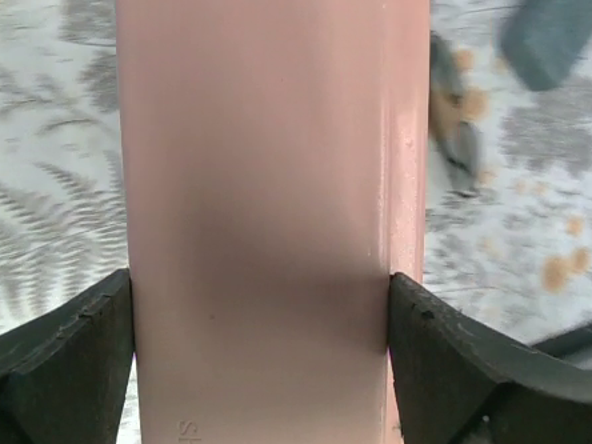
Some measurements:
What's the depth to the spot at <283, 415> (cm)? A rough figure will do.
14 cm.
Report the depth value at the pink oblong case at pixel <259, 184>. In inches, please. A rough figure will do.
Maybe 5 in.
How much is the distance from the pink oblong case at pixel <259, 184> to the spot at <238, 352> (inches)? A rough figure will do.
It's about 2 in.
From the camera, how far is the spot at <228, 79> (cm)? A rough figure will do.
It's 12 cm away.
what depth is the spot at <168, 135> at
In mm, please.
Around 126 mm.
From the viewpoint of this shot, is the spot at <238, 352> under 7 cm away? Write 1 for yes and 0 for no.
0
